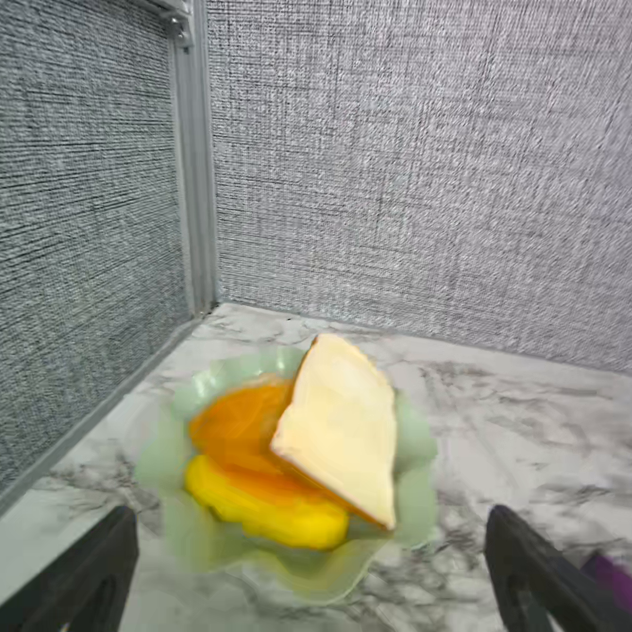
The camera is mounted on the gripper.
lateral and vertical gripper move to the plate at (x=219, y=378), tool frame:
8 cm left / 12 cm down
